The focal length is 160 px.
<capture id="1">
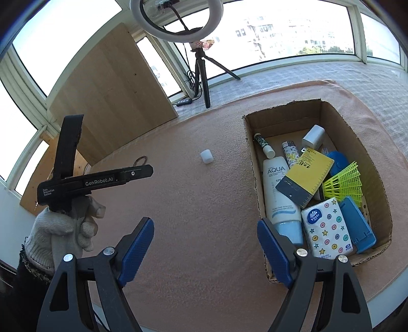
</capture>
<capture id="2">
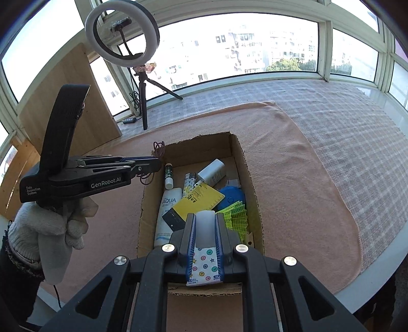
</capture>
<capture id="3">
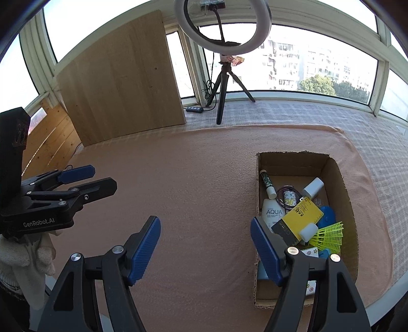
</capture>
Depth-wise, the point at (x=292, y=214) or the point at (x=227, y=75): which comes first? The point at (x=292, y=214).
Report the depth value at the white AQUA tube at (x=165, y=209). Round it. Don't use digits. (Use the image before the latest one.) Twenty-six centimetres.
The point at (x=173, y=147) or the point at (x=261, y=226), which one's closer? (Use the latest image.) The point at (x=261, y=226).
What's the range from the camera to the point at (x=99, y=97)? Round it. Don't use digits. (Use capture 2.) Thirty-nine centimetres.
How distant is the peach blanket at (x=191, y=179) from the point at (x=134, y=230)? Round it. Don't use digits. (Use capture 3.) Seventeen centimetres.
